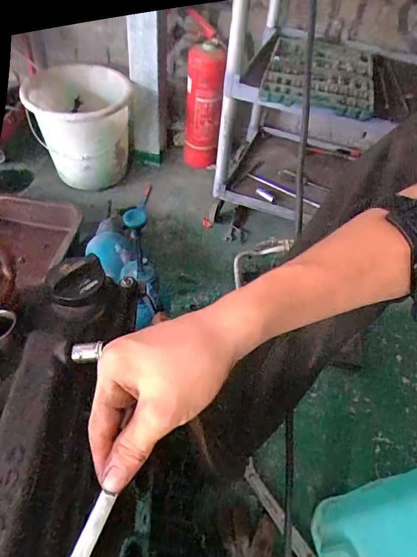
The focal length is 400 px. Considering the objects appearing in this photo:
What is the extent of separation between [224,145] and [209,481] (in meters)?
0.878

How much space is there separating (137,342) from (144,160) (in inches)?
54.50

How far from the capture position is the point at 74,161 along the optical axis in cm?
125.5

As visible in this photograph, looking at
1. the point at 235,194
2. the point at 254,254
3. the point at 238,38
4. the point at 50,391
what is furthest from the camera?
the point at 235,194

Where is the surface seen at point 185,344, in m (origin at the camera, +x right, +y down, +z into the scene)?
(-0.014, 0.039, 0.238)

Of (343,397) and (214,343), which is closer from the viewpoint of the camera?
(214,343)

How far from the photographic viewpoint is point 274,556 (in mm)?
743

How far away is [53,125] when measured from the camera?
45.15 inches

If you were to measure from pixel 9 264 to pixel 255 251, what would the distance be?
901 mm

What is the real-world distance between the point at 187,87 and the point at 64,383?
1.262m

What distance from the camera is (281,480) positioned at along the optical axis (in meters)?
0.852

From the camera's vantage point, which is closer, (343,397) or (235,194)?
(343,397)

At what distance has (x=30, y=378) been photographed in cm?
30.0

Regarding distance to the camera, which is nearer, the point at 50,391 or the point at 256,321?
the point at 256,321

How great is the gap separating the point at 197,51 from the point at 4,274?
3.684 ft

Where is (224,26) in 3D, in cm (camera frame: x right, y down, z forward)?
(4.2, -67.2, 105.8)

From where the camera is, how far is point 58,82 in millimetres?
1332

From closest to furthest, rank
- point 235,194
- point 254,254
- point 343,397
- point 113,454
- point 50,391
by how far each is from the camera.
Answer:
point 113,454, point 50,391, point 343,397, point 254,254, point 235,194

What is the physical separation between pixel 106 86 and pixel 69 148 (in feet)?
0.891

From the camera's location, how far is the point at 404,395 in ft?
3.367

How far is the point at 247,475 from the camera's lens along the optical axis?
2.716 ft

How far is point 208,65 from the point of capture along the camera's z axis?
1236mm

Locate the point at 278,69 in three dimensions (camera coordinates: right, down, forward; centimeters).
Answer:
(18.4, -54.5, 103.4)
